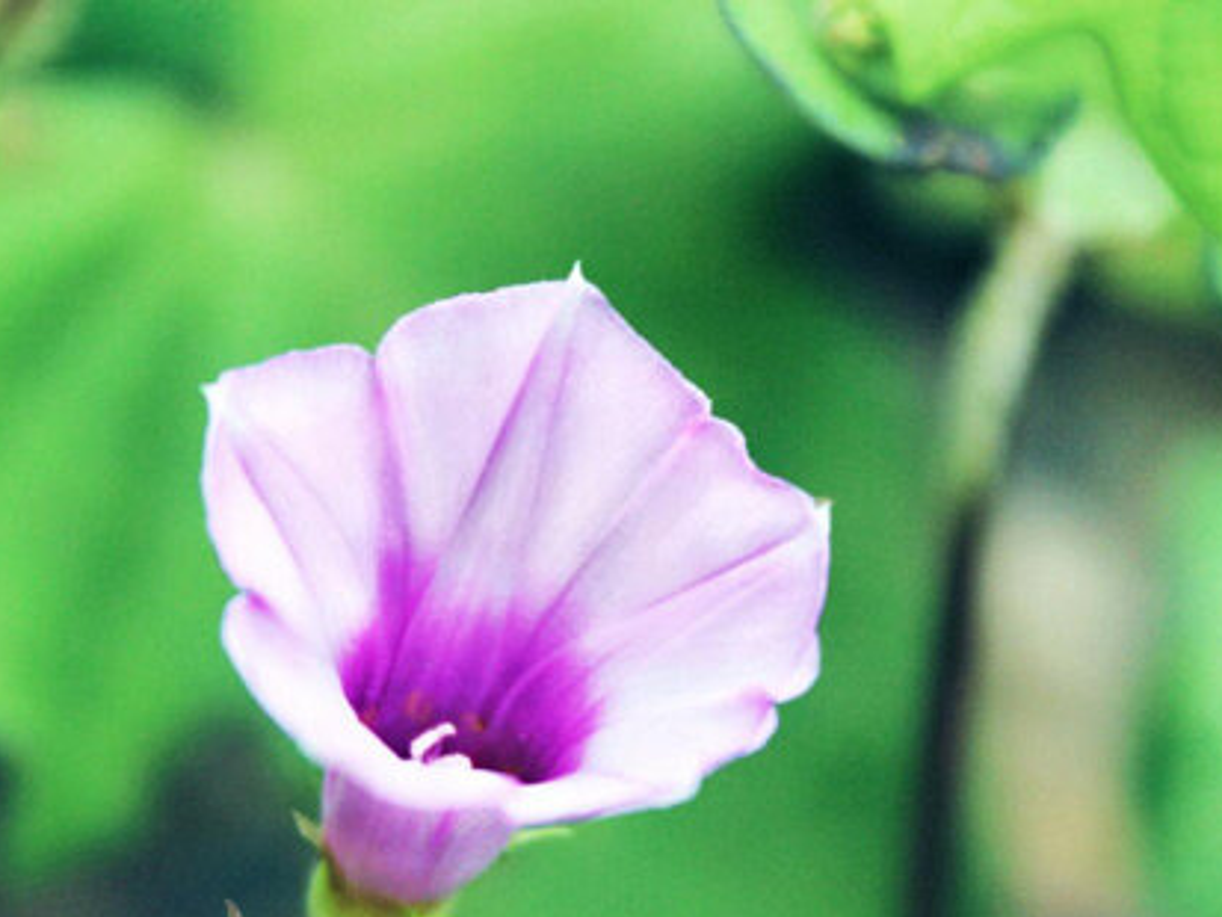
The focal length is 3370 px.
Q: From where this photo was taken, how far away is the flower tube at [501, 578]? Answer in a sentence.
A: The z-distance from the camera to the flower tube at [501, 578] is 0.095 m.
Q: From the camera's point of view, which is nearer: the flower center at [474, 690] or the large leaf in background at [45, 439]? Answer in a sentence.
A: Of the large leaf in background at [45, 439] and the flower center at [474, 690], the one nearer the lens is the flower center.
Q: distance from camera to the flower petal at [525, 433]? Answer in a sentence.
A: The depth at the flower petal at [525, 433] is 0.093 m.
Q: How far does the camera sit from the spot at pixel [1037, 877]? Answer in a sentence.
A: The depth of the spot at pixel [1037, 877] is 0.163 m.
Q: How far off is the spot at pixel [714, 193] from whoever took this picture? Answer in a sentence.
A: The spot at pixel [714, 193] sits 0.152 m from the camera.
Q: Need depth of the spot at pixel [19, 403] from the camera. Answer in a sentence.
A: The depth of the spot at pixel [19, 403] is 0.145 m.
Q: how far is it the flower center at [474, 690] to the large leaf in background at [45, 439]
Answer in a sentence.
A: distance from the flower center at [474, 690] to the large leaf in background at [45, 439] is roughly 0.052 m
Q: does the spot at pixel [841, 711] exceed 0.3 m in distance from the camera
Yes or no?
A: No
